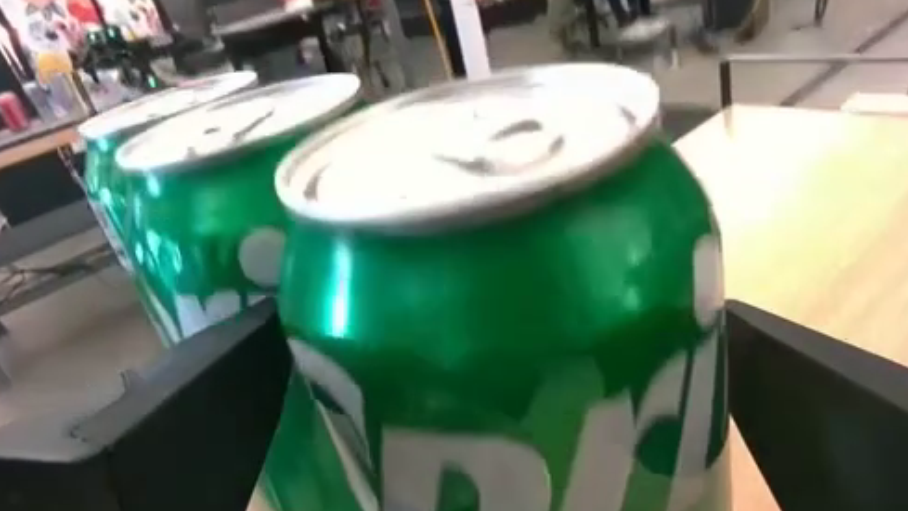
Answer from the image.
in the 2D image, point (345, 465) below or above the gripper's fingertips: below
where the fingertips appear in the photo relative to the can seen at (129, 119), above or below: below
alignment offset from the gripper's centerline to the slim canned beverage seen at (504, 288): 3 millimeters left, 23 millimeters up
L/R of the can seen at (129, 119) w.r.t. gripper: left
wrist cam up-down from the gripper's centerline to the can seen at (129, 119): 25 millimeters up
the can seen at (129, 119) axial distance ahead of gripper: 70 millimeters
